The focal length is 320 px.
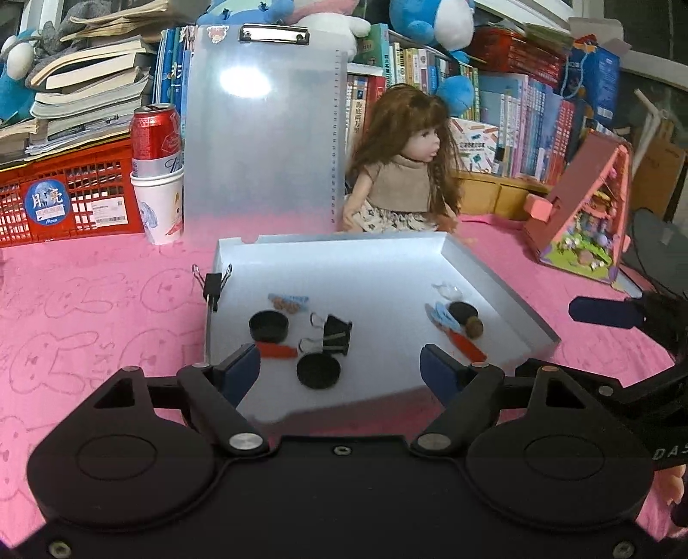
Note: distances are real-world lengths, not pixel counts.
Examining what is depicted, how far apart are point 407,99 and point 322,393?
0.361 m

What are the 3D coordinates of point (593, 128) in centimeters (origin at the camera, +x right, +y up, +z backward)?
(59.3, 33.6, -52.5)

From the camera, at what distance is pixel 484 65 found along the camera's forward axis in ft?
1.745

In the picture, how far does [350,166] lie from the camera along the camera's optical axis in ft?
1.493

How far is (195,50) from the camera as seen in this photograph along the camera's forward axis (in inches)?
12.65

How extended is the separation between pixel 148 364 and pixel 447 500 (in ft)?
0.817

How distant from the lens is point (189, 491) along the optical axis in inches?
1.64

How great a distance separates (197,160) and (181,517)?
0.415 m

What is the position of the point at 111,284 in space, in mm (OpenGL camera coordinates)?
(-259, -15, -293)

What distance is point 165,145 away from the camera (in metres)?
0.315

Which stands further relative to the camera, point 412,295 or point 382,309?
point 412,295

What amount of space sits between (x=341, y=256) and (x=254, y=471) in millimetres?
334

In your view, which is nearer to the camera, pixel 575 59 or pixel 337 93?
pixel 337 93

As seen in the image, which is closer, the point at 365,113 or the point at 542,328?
the point at 542,328

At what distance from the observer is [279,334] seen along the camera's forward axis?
253mm

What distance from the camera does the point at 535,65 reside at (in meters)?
0.483

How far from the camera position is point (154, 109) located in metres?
0.294

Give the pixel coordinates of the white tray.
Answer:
(499, 284)
